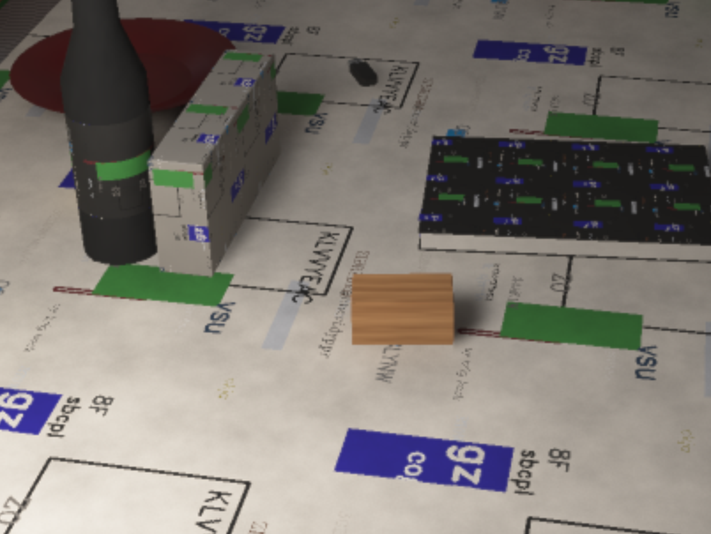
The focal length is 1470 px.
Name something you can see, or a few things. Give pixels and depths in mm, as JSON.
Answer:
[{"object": "bottle", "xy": [107, 117], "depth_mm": 1010}, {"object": "box", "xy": [214, 163], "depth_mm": 1036}, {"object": "block", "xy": [402, 308], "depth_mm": 970}]

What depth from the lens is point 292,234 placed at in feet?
3.630

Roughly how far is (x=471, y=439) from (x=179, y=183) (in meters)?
0.279

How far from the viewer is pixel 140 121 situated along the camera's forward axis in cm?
102.6

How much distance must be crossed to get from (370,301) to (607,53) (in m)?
0.498

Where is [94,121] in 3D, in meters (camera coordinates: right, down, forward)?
(-0.179, -0.100, 1.011)

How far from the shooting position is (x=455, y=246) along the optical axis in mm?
1080

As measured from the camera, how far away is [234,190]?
1090mm

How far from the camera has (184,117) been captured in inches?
42.06

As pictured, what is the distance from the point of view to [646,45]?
1.371 metres

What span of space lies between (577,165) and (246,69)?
0.882ft

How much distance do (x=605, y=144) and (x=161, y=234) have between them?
371mm

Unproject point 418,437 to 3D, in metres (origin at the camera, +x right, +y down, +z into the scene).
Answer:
(0.039, 0.105, 0.907)

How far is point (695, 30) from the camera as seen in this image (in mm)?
1395

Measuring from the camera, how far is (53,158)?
121.4cm
